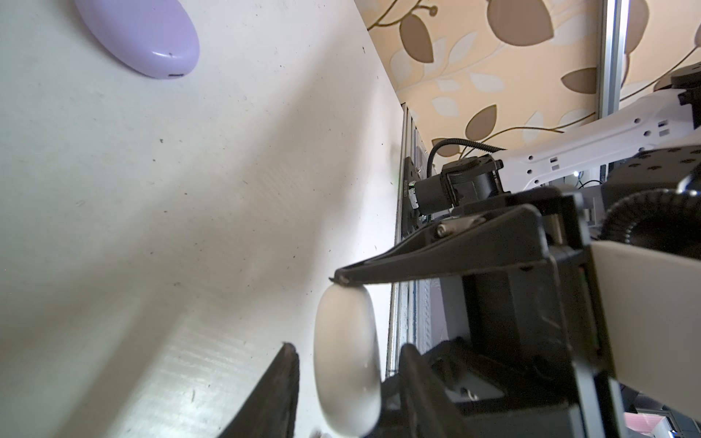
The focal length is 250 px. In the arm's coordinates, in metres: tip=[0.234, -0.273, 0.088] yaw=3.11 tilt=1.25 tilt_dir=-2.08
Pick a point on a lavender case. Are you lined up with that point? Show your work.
Lavender case: at (147, 32)
Spot straight below the gripper: (235, 361)
Gap right in the image: about -0.096 m
Gap up in the image: about 0.128 m
Image right, in the arm's axes = (cos(yaw), sin(yaw)) = (cos(3.11), sin(3.11)) = (-1.000, 0.032)
Image up, in the arm's axes = (-sin(yaw), cos(yaw)) = (-0.032, -1.000)
Move = gap right * image right + gap up * image up = -0.096 * (-1.000, 0.032) + 0.128 * (-0.032, -1.000) = (0.092, -0.131) m
Target = tip + move = (0.234, -0.273) + (0.092, -0.131) = (0.326, -0.404) m
Distance to move = sqrt(0.092^2 + (-0.131)^2) = 0.160 m
Lined up (within 0.02 m)? 0.160 >= 0.02, so no
